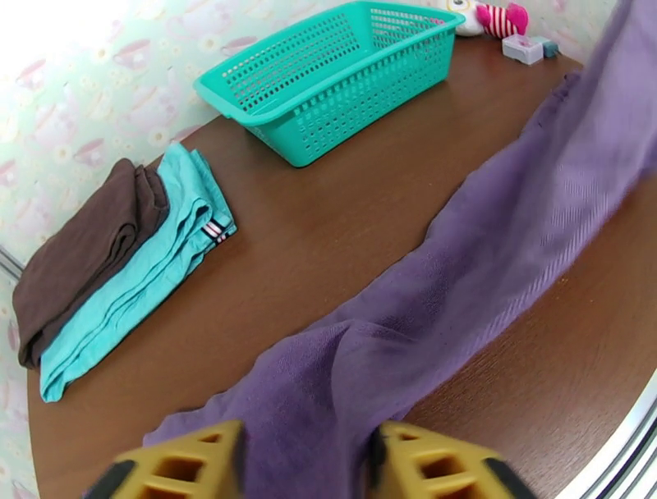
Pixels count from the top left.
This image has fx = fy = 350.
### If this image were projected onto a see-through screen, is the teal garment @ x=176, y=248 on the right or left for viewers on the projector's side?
left

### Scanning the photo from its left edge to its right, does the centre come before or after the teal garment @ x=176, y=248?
after

